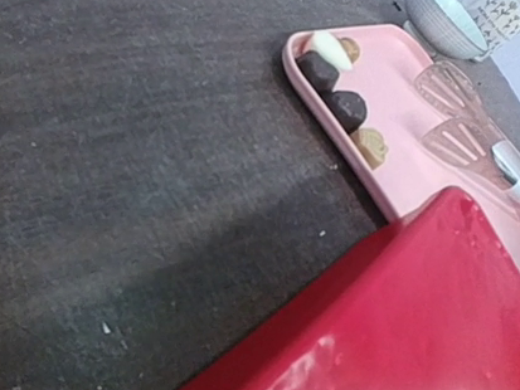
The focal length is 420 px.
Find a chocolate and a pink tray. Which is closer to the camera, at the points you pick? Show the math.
Chocolate: pixel (319, 73), depth ~ 24.4 cm
Pink tray: pixel (412, 175), depth ~ 28.0 cm
Comparison: 24.4 < 28.0
Closer: chocolate
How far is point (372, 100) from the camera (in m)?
0.294
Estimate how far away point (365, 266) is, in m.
0.137
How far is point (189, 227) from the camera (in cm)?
17.8
